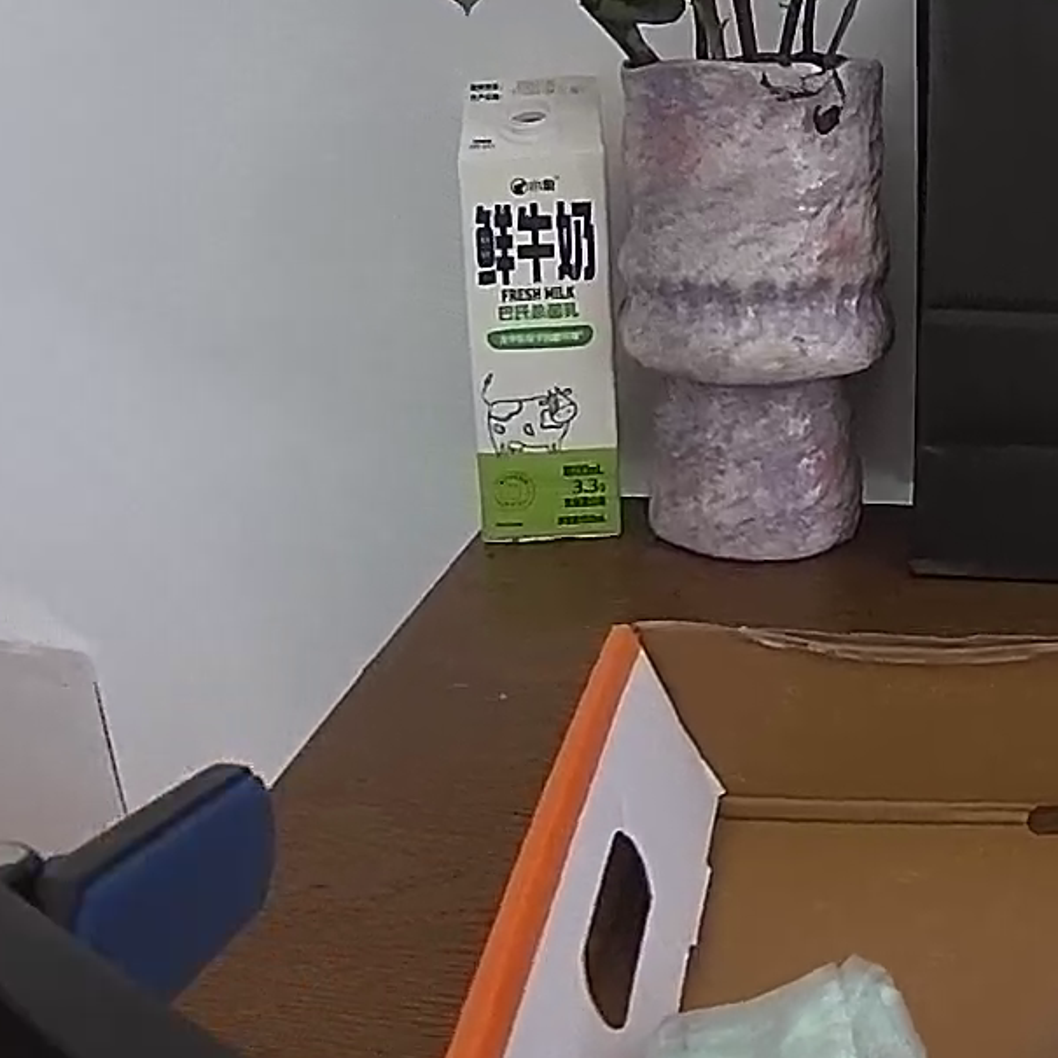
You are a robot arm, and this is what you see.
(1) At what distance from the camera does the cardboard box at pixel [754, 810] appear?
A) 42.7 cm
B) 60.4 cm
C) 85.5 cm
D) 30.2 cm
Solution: A
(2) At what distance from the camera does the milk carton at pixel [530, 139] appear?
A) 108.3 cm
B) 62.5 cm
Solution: B
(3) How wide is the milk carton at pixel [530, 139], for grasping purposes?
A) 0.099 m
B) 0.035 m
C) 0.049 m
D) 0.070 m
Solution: D
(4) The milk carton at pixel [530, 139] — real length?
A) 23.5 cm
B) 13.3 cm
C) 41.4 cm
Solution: A
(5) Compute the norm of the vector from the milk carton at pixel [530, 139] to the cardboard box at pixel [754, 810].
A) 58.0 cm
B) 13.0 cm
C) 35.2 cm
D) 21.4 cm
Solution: C
